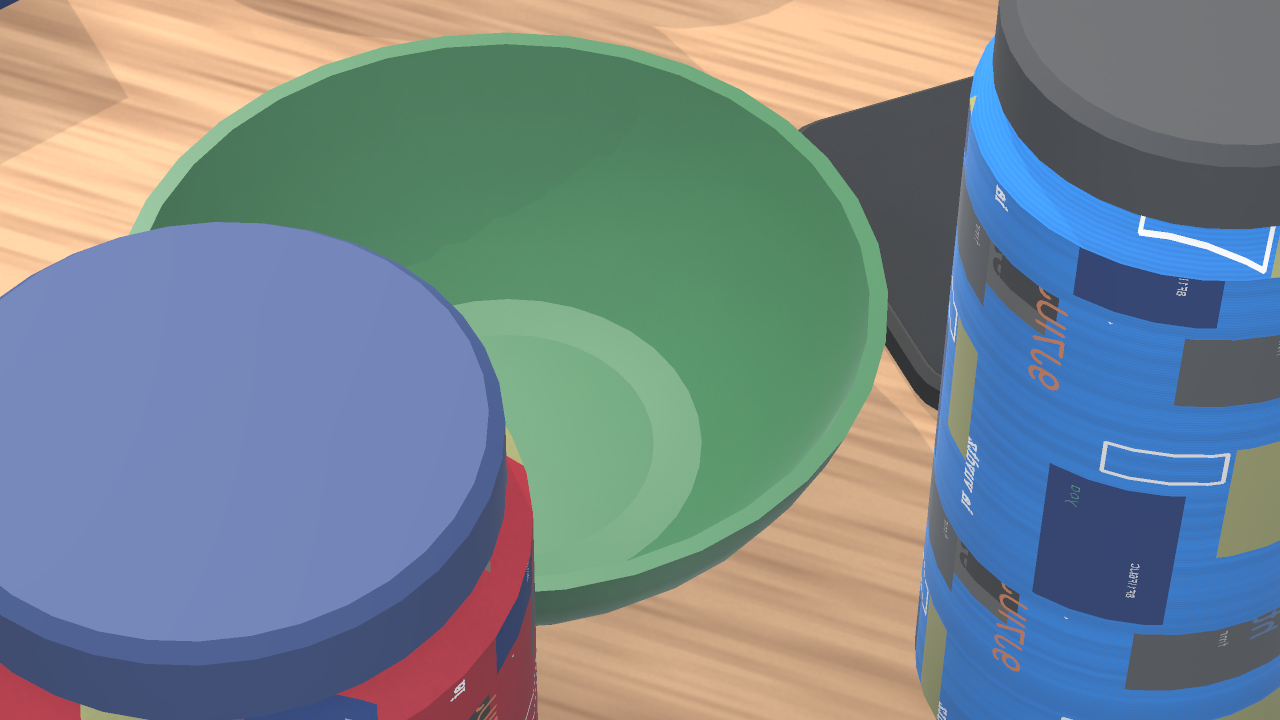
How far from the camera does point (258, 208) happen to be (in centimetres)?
60.9

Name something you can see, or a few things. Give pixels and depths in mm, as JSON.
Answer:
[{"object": "bowl", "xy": [589, 276], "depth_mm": 625}]

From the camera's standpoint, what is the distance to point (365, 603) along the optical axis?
42.4 cm

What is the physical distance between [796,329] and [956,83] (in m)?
0.08

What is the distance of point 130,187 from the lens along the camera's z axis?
2.134ft

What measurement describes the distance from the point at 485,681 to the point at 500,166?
0.19 meters

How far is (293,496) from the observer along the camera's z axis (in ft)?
1.43

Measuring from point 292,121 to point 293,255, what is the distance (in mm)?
151

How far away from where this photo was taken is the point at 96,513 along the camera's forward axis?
432 mm

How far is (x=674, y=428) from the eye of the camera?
0.61 m

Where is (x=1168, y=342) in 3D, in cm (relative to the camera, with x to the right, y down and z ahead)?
(7.0, -0.2, 47.2)

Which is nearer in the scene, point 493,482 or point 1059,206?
point 493,482

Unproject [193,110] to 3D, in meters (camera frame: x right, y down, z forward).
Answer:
(-0.083, -0.046, 0.665)

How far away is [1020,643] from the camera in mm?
529

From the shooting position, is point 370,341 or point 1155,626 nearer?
point 370,341

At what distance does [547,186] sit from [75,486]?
0.20 m

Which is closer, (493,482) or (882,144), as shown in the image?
(493,482)

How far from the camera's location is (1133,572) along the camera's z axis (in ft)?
1.66
